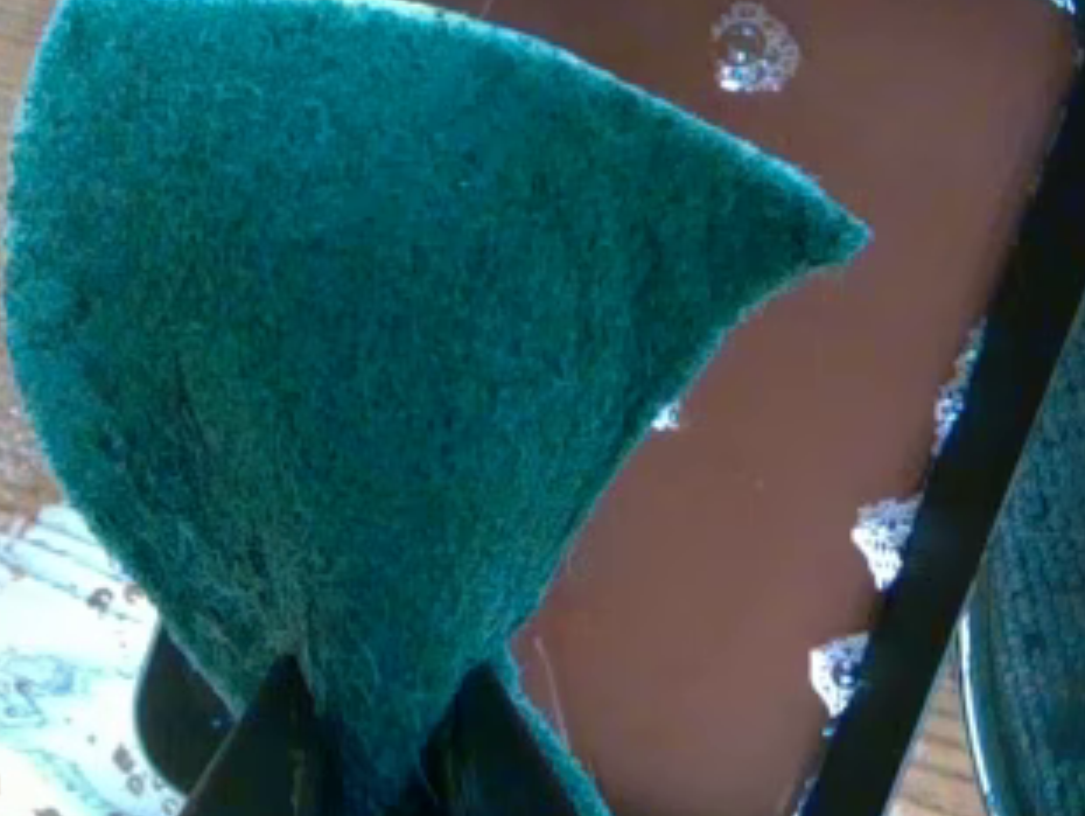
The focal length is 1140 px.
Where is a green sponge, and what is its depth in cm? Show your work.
Location: (390, 250)
Edges: (42, 51), (590, 509)
Size in the image = sqrt((590 - 42)^2 + (509 - 51)^2) = 714 px
Real size ≈ 5.9 cm
Distance from the camera = focal length * real size / size in the image = 1140 * 5.9 / 714 = 9.4 cm
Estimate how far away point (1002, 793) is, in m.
0.304
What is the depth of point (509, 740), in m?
0.076
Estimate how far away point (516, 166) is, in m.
0.091
